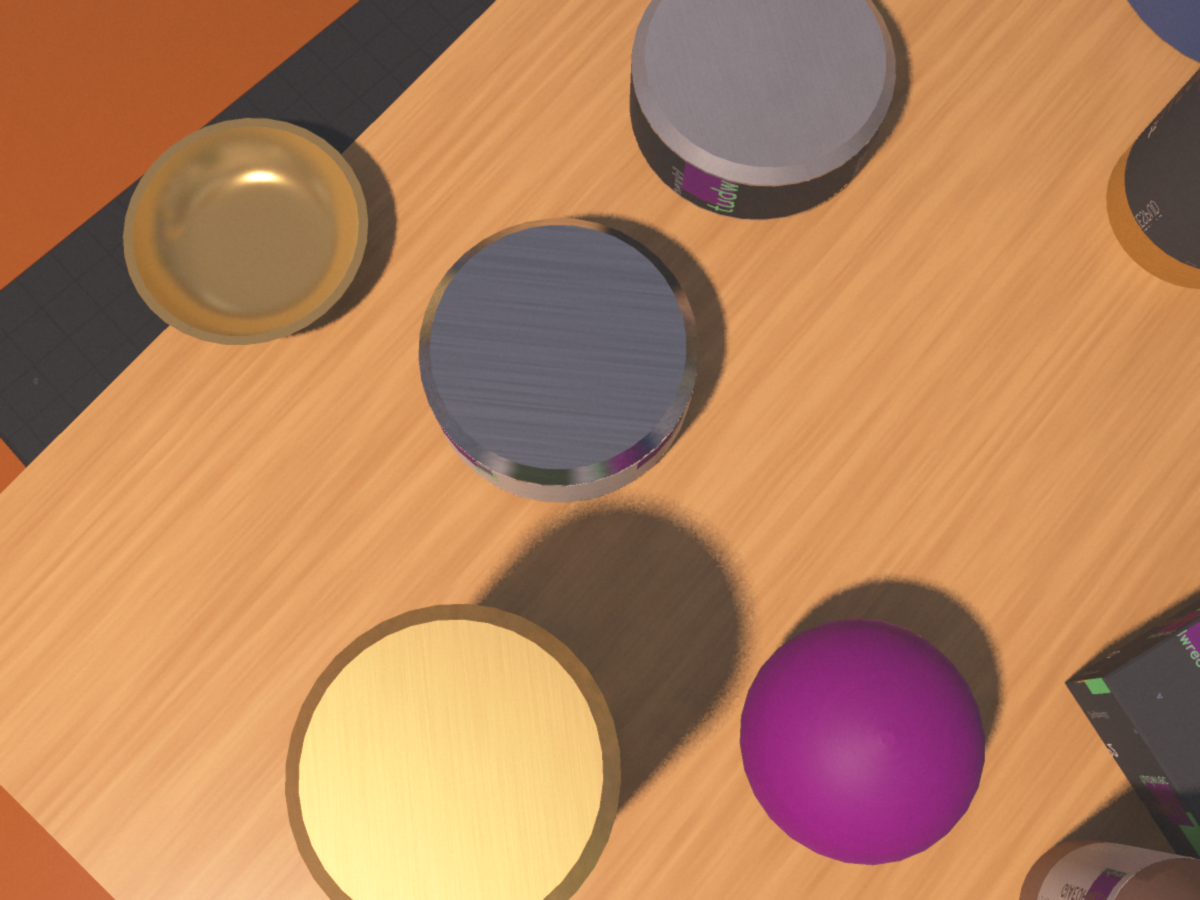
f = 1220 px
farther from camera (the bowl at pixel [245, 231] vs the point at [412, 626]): the bowl at pixel [245, 231]
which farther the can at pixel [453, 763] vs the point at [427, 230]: the point at [427, 230]
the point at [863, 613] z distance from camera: 38.4 cm
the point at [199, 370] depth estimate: 40.2 cm
